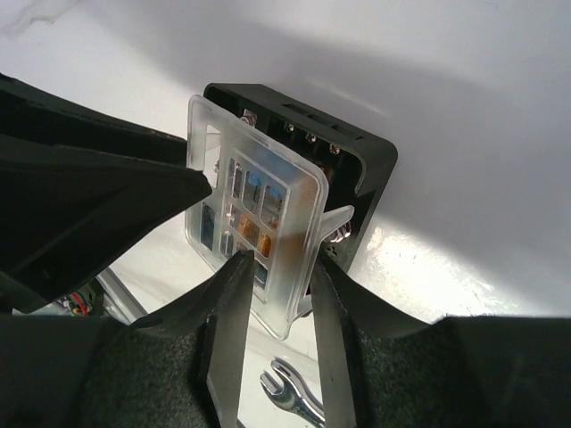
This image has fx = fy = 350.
Query: how far away is the cover at x=223, y=143 from the wrench at x=290, y=401
Result: 180 mm
Query: Distance of the spot at x=374, y=67 from the lens?
Result: 144 mm
Query: is the cover at x=223, y=143 nearer to camera compared to the spot at x=509, y=183
Answer yes or no.
Result: No
Query: How far back from the lens is the wrench at x=290, y=401?
Result: 235 mm
